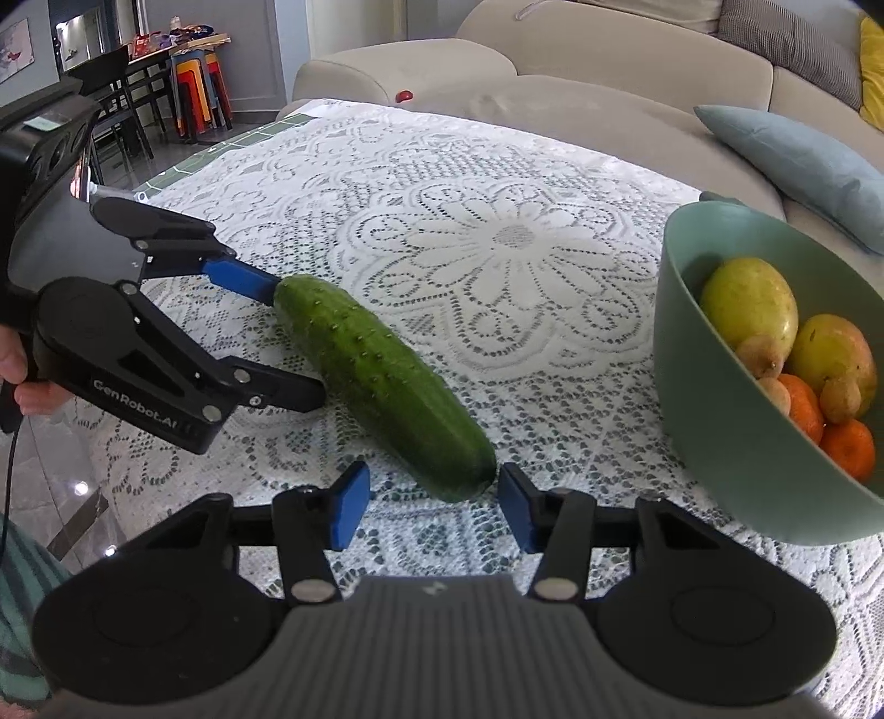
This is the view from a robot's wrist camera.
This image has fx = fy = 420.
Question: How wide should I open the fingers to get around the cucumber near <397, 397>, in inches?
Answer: 1.3 in, roughly.

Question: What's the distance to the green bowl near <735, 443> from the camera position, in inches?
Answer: It's 4.4 in away.

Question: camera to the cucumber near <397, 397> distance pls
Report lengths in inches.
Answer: 5.5 in, roughly.

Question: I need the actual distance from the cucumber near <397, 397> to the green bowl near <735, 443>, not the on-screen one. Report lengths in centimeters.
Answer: Just about 11.7 cm.

